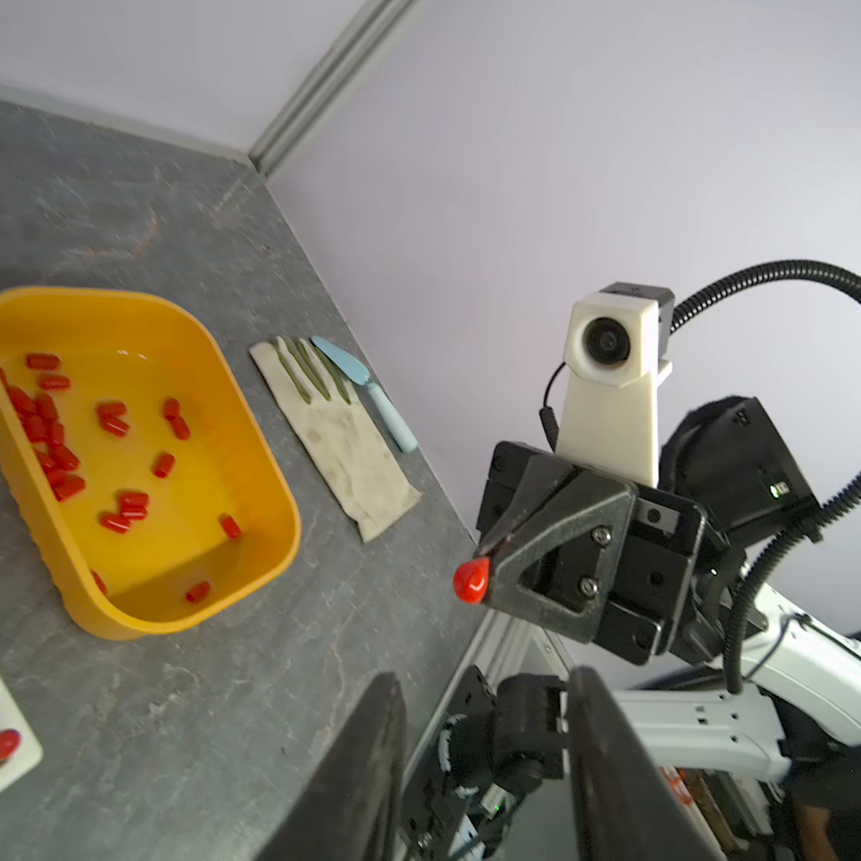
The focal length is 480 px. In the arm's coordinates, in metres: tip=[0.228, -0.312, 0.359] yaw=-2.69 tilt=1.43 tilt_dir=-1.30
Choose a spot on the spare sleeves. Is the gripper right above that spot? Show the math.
Spare sleeves: pixel (64, 453)
Spot straight below the gripper: left of the picture
Offset right in the picture: about -0.084 m, ignoring height (the point only appears right of the landing spot because of the viewpoint)
Offset up in the picture: about 0.217 m
Picture right, in the arm's axes = (cos(yaw), sin(yaw)) = (cos(-2.69), sin(-2.69)) = (-0.900, -0.436)
Picture up, in the arm's axes = (-sin(yaw), cos(yaw)) = (0.436, -0.900)
Move = offset right * picture right + offset up * picture up = -0.084 * (-0.900, -0.436) + 0.217 * (0.436, -0.900) = (0.170, -0.159) m
New position = tip + move = (0.228, -0.312) + (0.170, -0.159) = (0.398, -0.471) m
Distance to move = sqrt(0.170^2 + (-0.159)^2) = 0.233 m
Lined up (within 0.02 m)? 0.233 >= 0.02, so no
